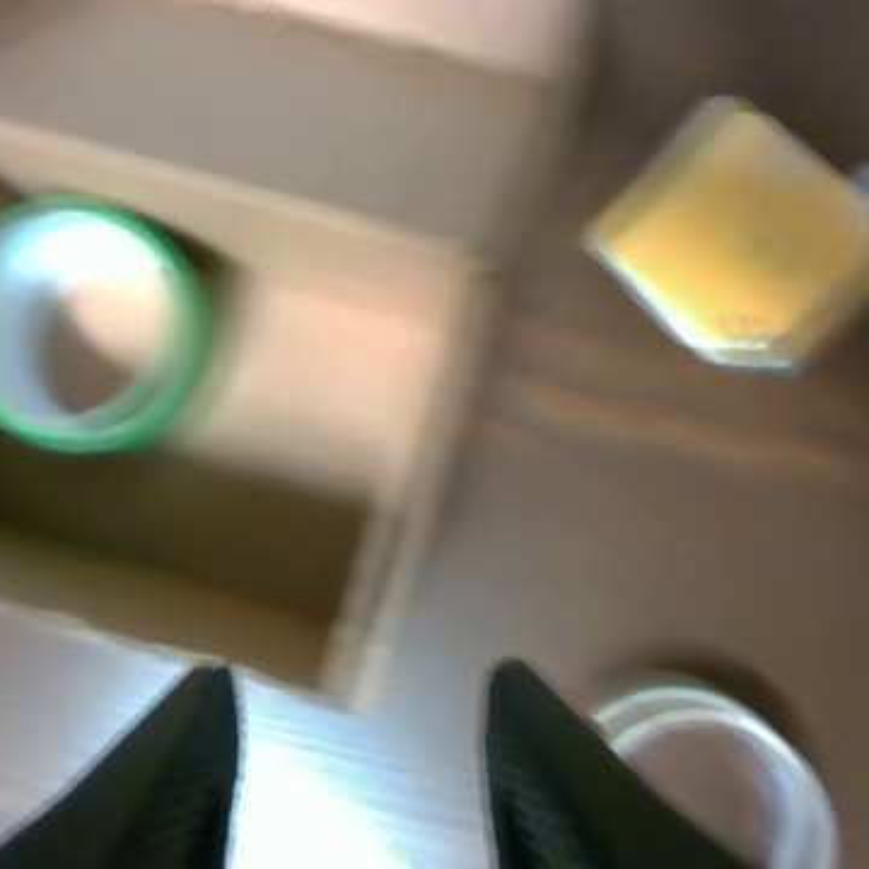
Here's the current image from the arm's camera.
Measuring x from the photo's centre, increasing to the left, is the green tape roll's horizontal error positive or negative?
positive

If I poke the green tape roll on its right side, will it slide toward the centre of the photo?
no

